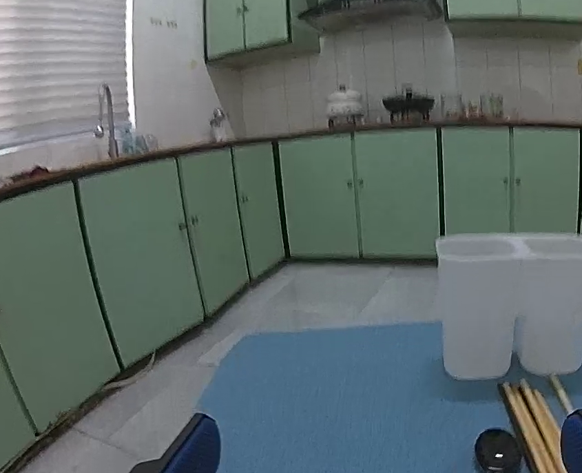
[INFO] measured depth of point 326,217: 95.1 inches
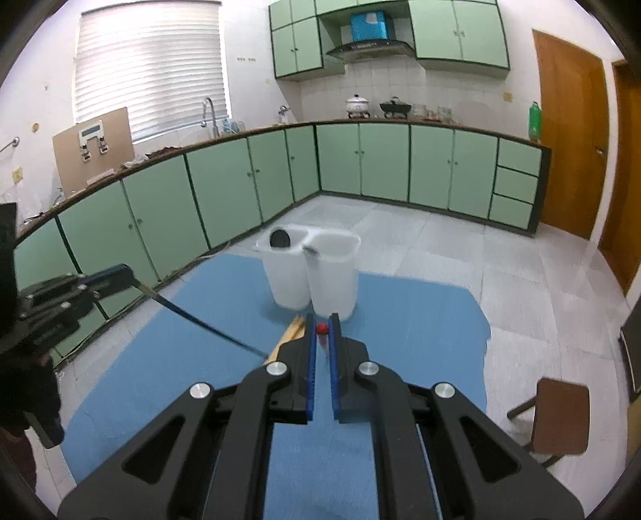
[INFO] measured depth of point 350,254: 12.7 inches
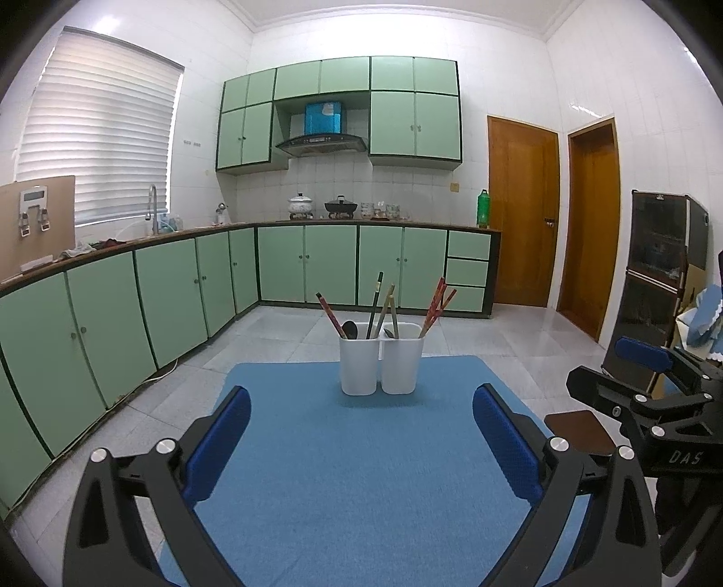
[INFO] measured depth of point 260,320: 85.7 inches
